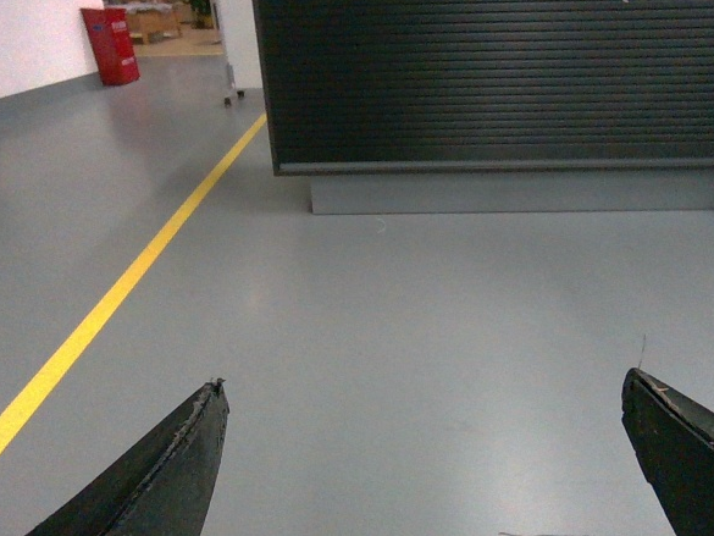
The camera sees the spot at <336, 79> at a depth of 1.299 m.
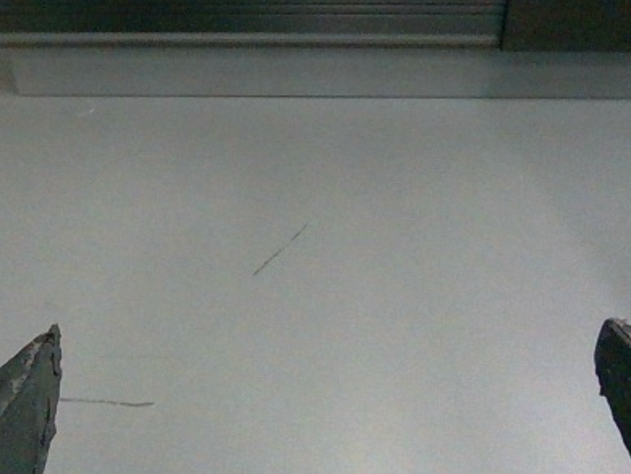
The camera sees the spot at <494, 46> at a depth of 1.593 m.
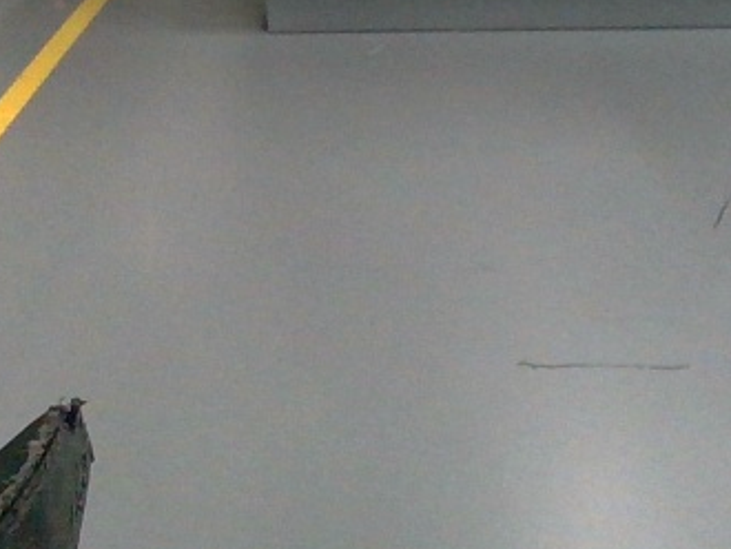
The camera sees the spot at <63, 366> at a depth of 0.973 m.
